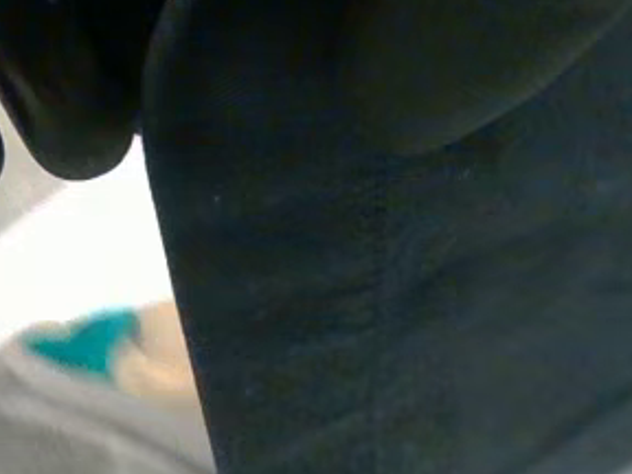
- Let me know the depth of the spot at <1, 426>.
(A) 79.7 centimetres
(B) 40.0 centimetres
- (B) 40.0 centimetres
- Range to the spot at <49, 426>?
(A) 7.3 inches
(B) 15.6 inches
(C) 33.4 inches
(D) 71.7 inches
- (B) 15.6 inches
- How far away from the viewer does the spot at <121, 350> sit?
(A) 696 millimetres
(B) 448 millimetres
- (B) 448 millimetres
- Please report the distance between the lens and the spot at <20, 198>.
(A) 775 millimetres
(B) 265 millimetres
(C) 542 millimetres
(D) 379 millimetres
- (A) 775 millimetres
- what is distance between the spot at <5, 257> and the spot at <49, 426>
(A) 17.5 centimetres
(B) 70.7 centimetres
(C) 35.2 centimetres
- (C) 35.2 centimetres
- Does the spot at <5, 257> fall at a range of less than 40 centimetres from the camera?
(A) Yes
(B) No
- (B) No
